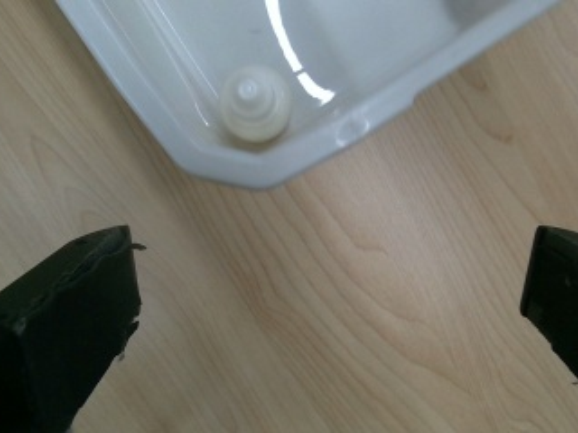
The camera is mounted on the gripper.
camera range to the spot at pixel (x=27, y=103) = 20.3cm.
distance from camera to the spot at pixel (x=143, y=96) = 20.5cm.
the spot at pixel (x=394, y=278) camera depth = 22.7cm.
